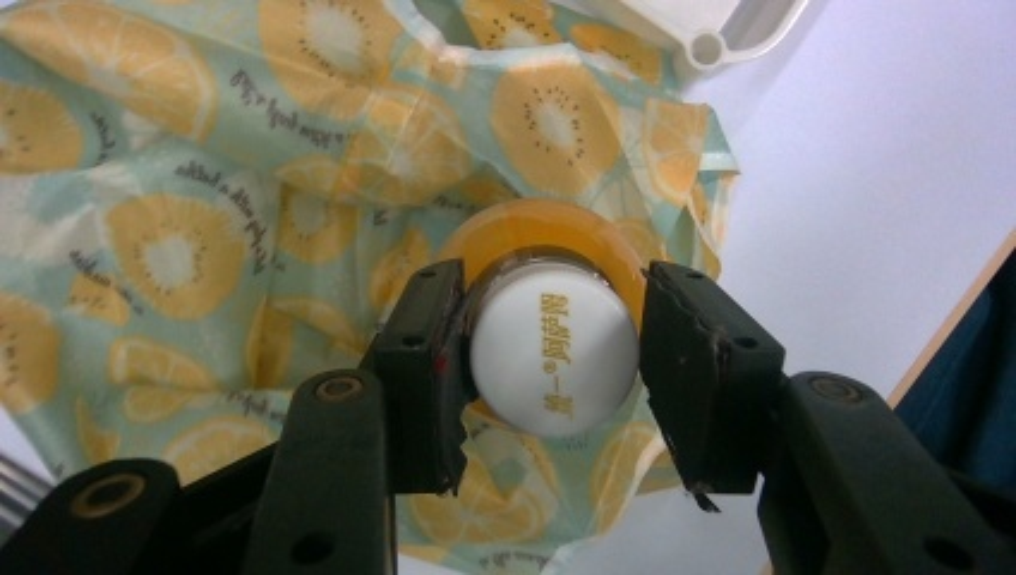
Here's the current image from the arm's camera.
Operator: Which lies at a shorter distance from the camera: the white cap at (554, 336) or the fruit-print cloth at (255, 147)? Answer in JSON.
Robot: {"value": "white cap"}
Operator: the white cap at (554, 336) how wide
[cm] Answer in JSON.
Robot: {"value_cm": 3}
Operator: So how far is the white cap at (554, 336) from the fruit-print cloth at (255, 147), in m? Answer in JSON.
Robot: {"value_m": 0.13}
